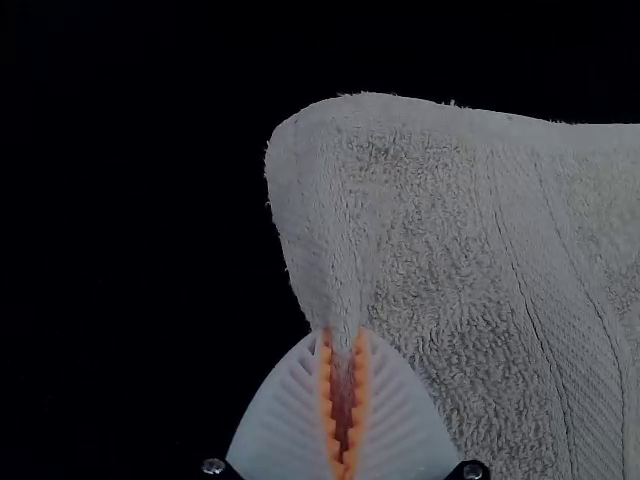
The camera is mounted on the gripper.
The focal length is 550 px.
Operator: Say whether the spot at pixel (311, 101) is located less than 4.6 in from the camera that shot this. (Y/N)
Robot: N
